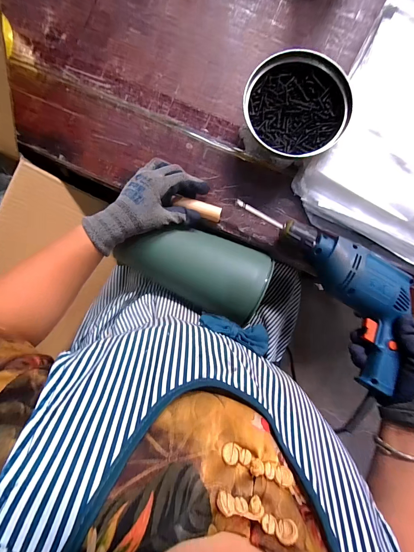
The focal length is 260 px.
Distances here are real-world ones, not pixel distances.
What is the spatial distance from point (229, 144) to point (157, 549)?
0.469 m

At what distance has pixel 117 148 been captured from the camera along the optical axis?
1.412 ft

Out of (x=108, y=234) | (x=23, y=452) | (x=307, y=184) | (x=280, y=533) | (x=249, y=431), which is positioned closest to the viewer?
(x=23, y=452)

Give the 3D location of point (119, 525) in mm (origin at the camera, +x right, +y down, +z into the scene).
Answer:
(-42, 119, 124)

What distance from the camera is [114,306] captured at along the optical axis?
44.5 centimetres

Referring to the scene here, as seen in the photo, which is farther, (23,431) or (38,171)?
(38,171)

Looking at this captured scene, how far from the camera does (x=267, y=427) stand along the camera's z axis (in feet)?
0.648

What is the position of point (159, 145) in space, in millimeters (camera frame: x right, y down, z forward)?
(-79, -217, 436)

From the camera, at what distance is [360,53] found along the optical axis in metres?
0.426

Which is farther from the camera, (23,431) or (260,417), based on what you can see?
(260,417)

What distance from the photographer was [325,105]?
391mm

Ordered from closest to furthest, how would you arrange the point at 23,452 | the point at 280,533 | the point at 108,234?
the point at 23,452
the point at 280,533
the point at 108,234

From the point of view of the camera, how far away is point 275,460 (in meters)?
0.186

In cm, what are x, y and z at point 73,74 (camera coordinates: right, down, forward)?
(-22.3, -33.6, 43.6)

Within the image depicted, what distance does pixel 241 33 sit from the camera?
1.416ft

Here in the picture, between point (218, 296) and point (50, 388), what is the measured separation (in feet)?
0.849

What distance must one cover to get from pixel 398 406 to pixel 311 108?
17.38 inches

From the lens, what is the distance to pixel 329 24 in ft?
1.414

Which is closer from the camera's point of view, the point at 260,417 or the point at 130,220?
the point at 260,417

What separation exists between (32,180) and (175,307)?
320mm

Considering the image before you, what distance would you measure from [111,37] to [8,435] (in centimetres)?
56.8

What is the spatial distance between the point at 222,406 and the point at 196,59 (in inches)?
20.32

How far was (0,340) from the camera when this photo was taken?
0.820 ft
